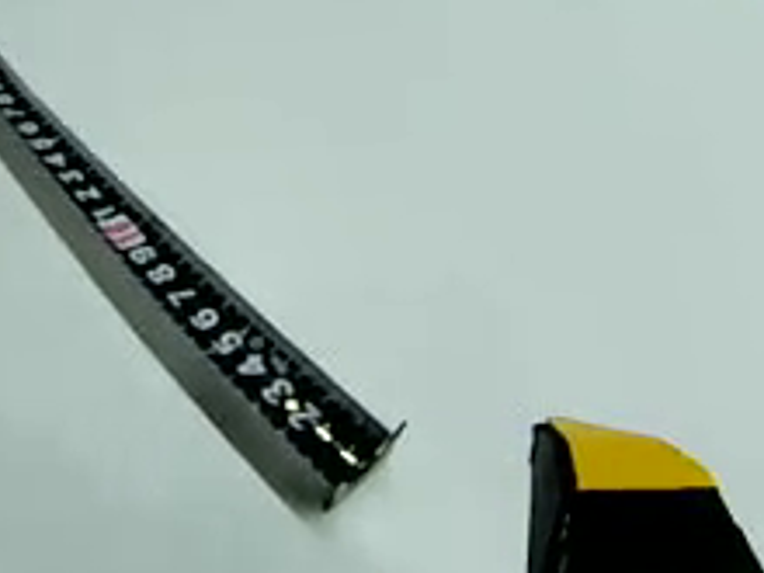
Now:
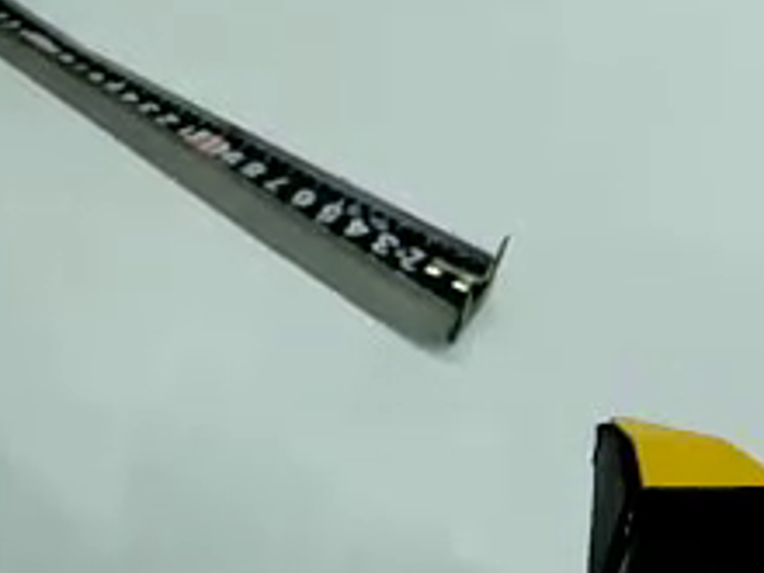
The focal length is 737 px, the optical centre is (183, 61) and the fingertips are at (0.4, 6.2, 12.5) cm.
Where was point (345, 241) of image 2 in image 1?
[232, 382]
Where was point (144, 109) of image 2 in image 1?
[67, 177]
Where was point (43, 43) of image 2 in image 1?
out of view
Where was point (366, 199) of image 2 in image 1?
[271, 334]
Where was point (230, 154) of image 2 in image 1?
[142, 250]
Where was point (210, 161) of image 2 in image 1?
[118, 256]
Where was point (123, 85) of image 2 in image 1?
[54, 142]
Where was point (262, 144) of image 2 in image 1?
[177, 243]
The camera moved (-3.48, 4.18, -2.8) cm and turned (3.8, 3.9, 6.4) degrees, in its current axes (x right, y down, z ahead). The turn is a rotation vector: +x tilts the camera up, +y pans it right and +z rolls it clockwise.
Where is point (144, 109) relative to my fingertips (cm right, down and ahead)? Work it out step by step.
Same point in image 1: (67, 177)
Lens distortion: small
With the camera's turn undone = (67, 177) rotated by (-3.8, -3.9, -6.4) degrees = (30, 245)
Parallax in y = 245 - 109 = 136 px
Pixels from centre = 245 - 61 = 184 px
Depth = (focal length × move down - pixels from centre × move ahead) / parallax = (737 × 4.18 - 184 × (-2.8)) / 136 = (3080.66 - (-515.2)) / 136 = 3595.86 / 136 = 26.4 cm
Right of the camera = (x - centre x) × depth / focal length = (144 - 183) × 26.4 / 737 = -1.4 cm
Down from the camera = (y - centre y) × depth / focal length = (109 - 61) × 26.4 / 737 = 1.7 cm
Offset = (right, down, depth) - fingertips = (-1.4, 1.7, 26.4) - (0.4, 6.2, 12.5) = (-1.8, -4.5, 13.9) cm
Would the fingertips close on that exact spot? no
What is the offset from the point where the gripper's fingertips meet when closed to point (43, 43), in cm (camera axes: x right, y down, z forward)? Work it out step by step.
Same point in image 1: out of view, so can't triangulate
Estimated depth ≈ 29.9 cm
Right of the camera = (x - centre x) × depth / focal length = (43 - 183) × 29.9 / 737 = -5.7 cm
Down from the camera = (y - centre y) × depth / focal length = (43 - 61) × 29.9 / 737 = -0.7 cm
Offset = (right, down, depth) - fingertips = (-5.7, -0.7, 29.9) - (0.4, 6.2, 12.5) = (-6.1, -6.9, 17.4) cm
Would the fingertips close on that exact spot? no
